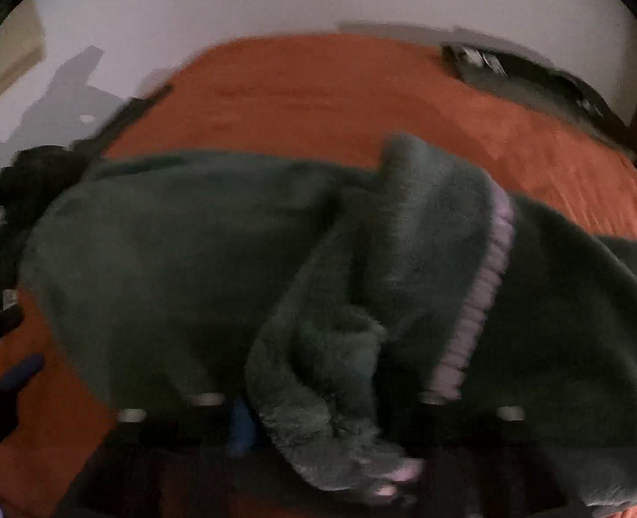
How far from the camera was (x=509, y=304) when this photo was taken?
0.454 ft

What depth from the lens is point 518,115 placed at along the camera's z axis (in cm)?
36.2

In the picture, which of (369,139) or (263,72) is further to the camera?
(263,72)

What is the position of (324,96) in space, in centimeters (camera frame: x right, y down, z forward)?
(0.9, -28.0, 41.1)

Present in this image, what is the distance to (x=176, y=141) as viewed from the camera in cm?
39.3

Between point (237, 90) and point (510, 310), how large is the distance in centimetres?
61.0

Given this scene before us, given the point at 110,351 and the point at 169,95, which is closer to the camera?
the point at 110,351

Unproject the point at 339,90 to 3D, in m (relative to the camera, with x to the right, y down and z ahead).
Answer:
(0.037, -0.303, 0.423)

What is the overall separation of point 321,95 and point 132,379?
0.478 metres

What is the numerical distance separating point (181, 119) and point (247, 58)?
1.397 feet

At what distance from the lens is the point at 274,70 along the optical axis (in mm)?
543

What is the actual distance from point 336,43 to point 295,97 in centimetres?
50.6

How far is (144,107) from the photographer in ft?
2.002

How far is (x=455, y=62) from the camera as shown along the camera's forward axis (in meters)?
0.447

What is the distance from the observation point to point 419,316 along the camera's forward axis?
4.51 inches

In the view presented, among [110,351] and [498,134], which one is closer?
[110,351]

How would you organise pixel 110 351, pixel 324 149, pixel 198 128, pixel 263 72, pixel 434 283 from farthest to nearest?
pixel 263 72, pixel 198 128, pixel 324 149, pixel 110 351, pixel 434 283

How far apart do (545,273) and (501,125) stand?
336mm

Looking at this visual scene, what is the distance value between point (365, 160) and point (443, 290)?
0.706ft

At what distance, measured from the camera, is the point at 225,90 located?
1.664ft

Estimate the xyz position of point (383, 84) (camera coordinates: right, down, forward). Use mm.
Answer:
(122, -337, 434)

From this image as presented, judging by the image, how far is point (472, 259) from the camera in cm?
12.6

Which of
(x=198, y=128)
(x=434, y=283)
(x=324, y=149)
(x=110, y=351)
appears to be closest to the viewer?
(x=434, y=283)
